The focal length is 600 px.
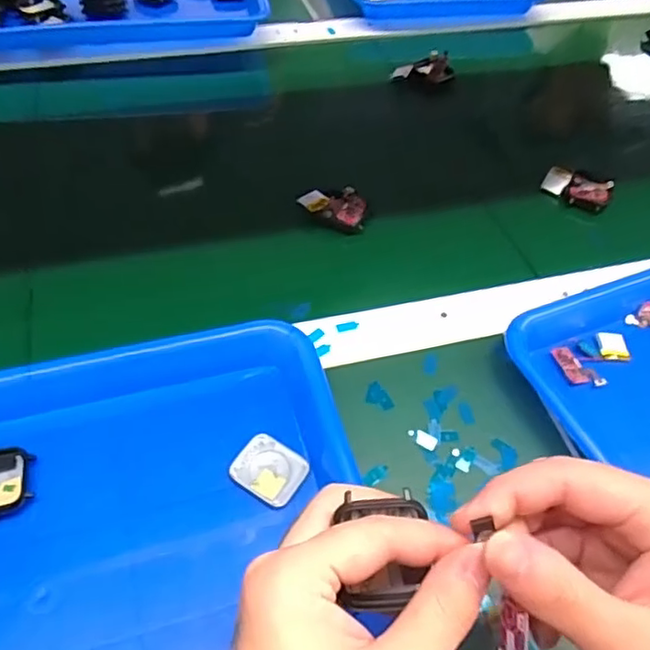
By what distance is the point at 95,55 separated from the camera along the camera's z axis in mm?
642

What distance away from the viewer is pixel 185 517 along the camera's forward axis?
0.336 metres

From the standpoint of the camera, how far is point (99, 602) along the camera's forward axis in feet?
0.987

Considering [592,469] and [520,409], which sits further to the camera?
[520,409]

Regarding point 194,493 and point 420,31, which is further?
point 420,31

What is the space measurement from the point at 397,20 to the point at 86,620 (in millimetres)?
686

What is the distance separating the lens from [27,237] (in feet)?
6.183

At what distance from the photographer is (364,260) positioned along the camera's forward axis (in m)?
0.486

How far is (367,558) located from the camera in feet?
0.683

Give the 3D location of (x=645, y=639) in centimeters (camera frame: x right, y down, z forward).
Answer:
(10.1, 9.9, 18.8)

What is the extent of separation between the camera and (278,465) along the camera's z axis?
0.346 metres

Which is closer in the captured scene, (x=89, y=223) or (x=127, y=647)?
(x=127, y=647)

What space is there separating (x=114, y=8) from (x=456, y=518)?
0.664 metres

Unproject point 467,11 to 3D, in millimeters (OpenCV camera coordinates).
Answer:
(175, -384, 734)

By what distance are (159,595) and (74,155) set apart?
6.192 feet

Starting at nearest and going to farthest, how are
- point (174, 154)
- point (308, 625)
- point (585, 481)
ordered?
point (308, 625)
point (585, 481)
point (174, 154)

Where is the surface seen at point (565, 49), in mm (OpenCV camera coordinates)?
(485, -557, 1212)

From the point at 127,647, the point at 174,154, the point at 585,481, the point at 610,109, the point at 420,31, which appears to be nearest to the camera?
the point at 585,481

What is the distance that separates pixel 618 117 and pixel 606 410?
1116mm

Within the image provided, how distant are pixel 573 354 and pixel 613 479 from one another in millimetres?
208

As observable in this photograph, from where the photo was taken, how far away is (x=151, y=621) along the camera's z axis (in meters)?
0.299

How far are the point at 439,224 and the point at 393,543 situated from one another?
1.074 feet

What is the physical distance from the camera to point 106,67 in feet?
2.182
